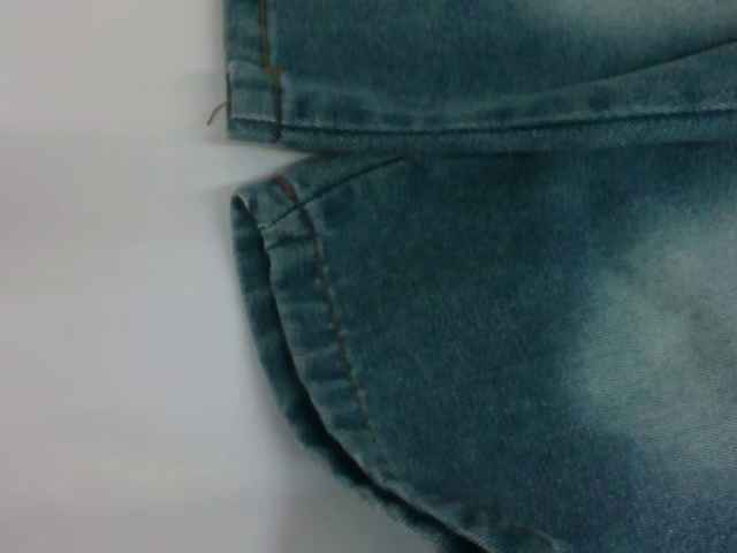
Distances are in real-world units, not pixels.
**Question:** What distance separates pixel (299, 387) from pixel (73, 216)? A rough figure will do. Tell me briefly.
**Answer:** Straight line: 93mm.

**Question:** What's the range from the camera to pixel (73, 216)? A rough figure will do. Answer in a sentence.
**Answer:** The camera is 231mm from pixel (73, 216).

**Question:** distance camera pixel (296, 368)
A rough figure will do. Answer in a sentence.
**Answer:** Its depth is about 227mm.

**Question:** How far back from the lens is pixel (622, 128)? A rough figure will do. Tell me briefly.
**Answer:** 217mm, roughly.

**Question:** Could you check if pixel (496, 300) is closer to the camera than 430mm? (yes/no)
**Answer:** Yes

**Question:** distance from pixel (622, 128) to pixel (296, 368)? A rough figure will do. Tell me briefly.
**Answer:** Around 126mm, point to point.

